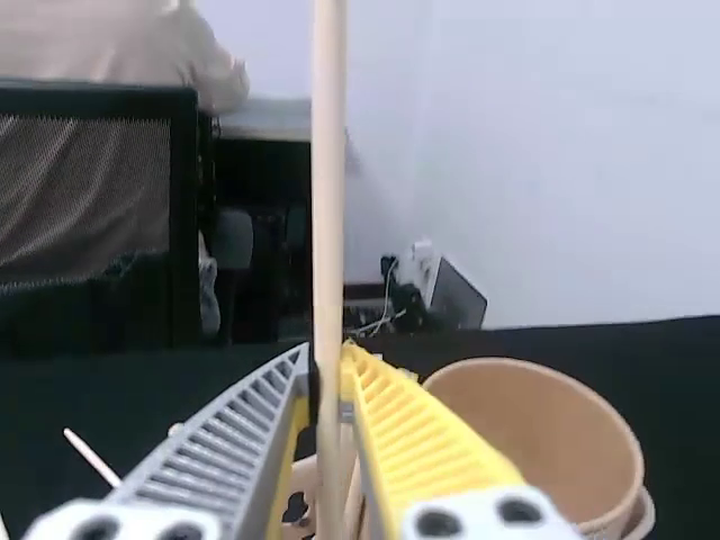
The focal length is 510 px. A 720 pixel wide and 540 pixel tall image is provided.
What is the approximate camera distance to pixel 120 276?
0.664m

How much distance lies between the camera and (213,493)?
0.079 m

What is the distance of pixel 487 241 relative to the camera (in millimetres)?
1172

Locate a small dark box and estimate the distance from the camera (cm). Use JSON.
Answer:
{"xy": [451, 295], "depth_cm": 135.6}

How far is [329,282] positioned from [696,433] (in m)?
0.456

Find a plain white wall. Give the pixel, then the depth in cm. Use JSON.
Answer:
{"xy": [541, 145], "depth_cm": 96.8}

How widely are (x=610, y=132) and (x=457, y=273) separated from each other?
1.879 ft

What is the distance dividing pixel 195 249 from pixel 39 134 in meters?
0.228

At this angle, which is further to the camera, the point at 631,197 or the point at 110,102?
the point at 631,197

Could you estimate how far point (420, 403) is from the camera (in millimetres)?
103

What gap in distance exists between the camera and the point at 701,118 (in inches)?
26.31

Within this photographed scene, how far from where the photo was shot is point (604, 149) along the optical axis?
0.824m

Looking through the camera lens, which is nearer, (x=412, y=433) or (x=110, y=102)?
(x=412, y=433)

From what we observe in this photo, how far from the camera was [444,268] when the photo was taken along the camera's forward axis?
1.376 metres

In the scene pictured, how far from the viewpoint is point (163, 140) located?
1.962ft

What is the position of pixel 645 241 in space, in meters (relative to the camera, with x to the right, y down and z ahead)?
(0.442, -0.033, 0.765)

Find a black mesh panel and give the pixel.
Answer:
(83, 190)

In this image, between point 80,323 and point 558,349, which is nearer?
point 558,349

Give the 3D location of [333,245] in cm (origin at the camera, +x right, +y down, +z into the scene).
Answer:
(-0.3, -0.4, 11.8)

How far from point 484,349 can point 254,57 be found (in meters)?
1.216
